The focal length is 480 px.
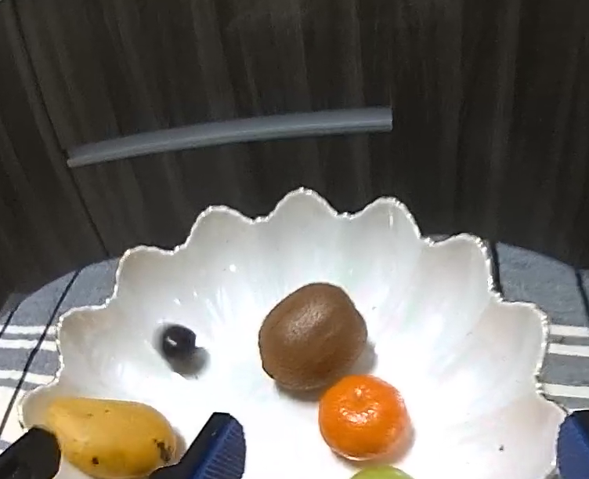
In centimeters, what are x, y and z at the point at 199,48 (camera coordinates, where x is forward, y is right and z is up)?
(67.7, -15.2, 28.2)

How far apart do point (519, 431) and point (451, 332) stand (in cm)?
7.8

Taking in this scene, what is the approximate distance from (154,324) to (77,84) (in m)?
0.597

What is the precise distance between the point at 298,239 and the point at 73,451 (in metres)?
0.198

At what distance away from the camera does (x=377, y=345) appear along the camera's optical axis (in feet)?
0.969

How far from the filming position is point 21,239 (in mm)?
983

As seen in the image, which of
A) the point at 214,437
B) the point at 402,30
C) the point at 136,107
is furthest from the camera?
the point at 136,107

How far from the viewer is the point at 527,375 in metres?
0.206

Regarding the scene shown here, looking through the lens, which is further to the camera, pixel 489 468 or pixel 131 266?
pixel 131 266

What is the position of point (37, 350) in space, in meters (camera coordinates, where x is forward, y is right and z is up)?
(0.366, -0.225, -0.086)

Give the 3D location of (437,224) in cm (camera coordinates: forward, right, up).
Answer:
(81.0, 24.5, 2.7)

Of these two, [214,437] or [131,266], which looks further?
[131,266]

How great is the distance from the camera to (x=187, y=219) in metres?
0.881

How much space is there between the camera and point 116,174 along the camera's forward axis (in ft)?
2.751

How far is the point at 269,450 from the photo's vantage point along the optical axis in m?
0.258

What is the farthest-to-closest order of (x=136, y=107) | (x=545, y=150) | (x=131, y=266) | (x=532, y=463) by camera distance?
(x=136, y=107) → (x=545, y=150) → (x=131, y=266) → (x=532, y=463)

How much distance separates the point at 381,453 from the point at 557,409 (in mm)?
92

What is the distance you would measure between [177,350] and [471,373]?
17.8cm

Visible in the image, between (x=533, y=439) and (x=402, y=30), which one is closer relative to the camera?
(x=533, y=439)

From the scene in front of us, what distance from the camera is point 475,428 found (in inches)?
8.94

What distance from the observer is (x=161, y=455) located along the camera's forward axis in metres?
0.241

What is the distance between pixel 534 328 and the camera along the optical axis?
0.695 ft

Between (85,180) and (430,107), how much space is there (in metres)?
0.625
